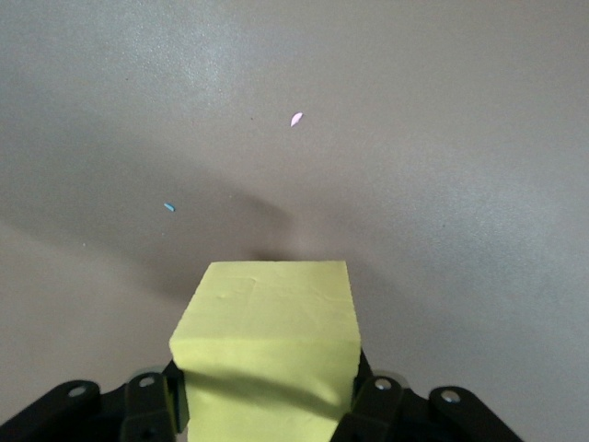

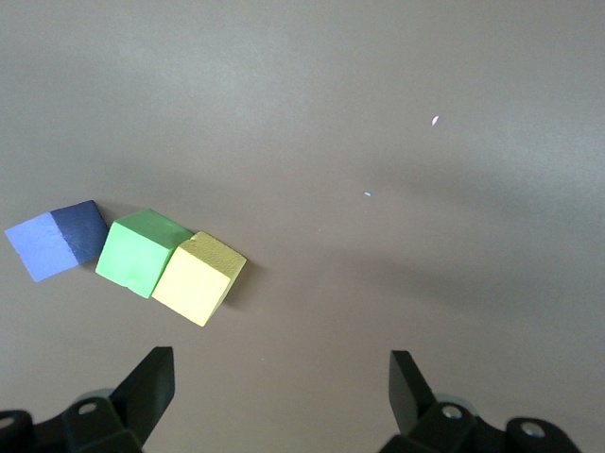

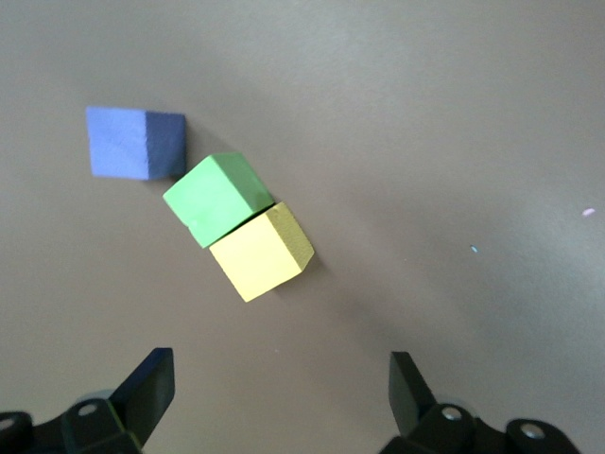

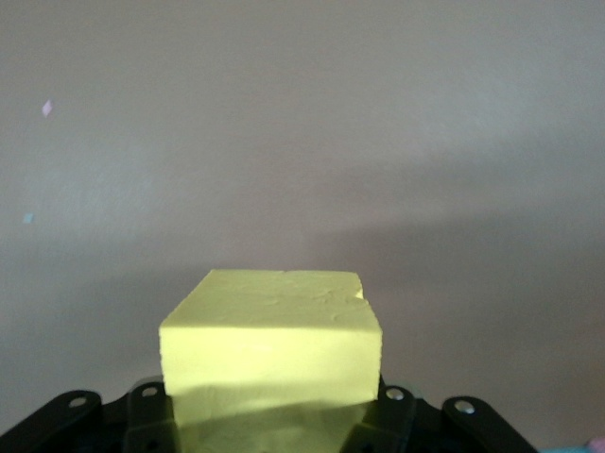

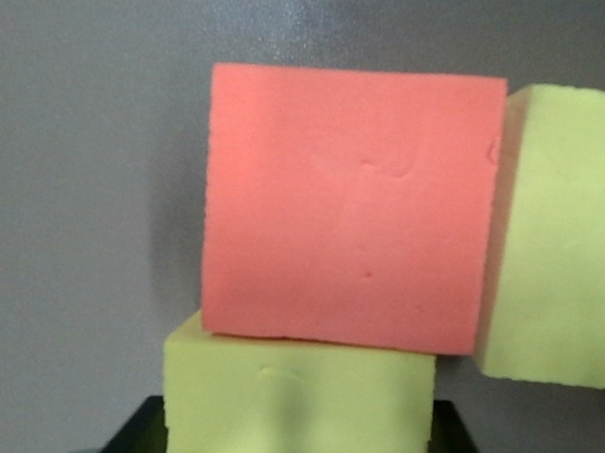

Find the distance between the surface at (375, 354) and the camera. Approximately 10.9 cm.
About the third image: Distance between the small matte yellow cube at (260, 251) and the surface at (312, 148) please Approximately 10.7 cm.
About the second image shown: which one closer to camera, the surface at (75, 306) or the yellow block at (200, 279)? The yellow block at (200, 279).
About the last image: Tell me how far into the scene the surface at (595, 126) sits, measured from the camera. Approximately 9.5 cm.
